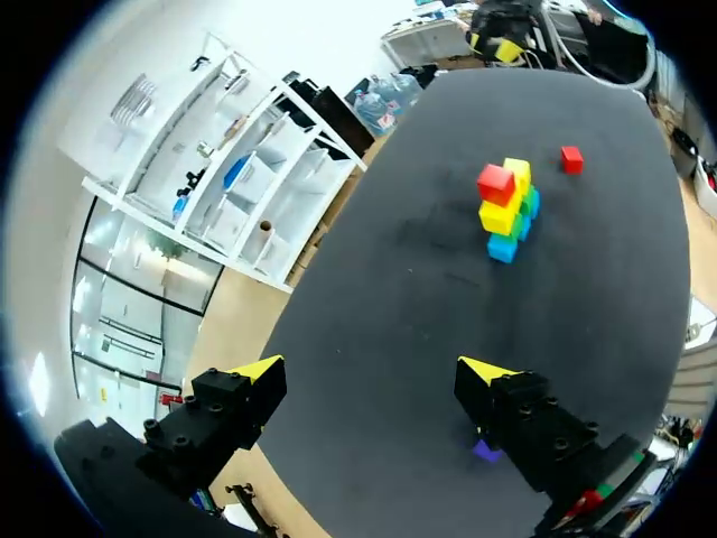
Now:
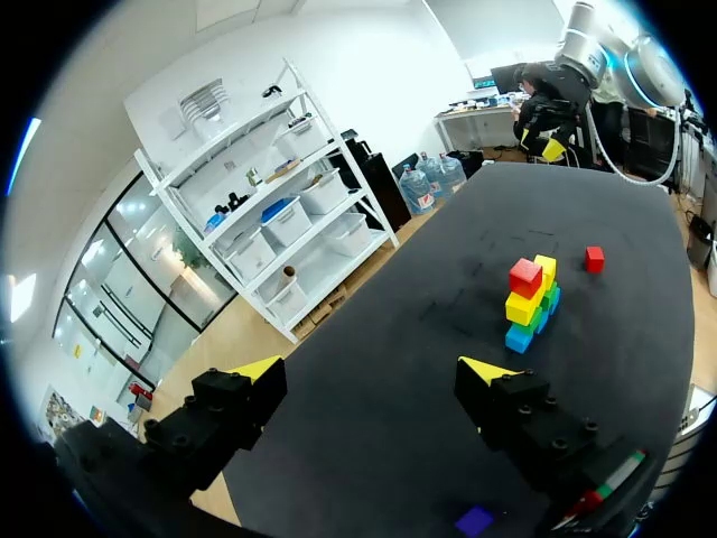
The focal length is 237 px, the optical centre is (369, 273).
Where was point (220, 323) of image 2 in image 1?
[218, 298]
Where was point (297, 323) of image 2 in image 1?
[288, 273]
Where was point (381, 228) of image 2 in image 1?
[346, 157]
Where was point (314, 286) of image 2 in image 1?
[294, 232]
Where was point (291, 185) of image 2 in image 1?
[245, 142]
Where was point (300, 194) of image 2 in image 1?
[256, 148]
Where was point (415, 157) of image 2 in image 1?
[365, 81]
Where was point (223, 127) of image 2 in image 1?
[160, 115]
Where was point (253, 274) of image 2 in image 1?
[232, 241]
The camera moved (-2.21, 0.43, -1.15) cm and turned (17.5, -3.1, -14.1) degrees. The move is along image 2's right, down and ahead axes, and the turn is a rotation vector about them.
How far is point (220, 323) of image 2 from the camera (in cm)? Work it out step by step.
Same point in image 1: (218, 298)
Lens distortion: too large to triangulate
Estimated depth ≈ 247.3 cm
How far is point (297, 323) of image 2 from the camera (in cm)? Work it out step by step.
Same point in image 1: (288, 273)
Lens distortion: small
With the camera's turn undone = (288, 273) rotated by (-17.5, 3.1, 14.1) degrees = (293, 327)
Parallax in x = 293 - 297 = -4 px, too small to triangulate
Estimated depth ≈ 166.5 cm
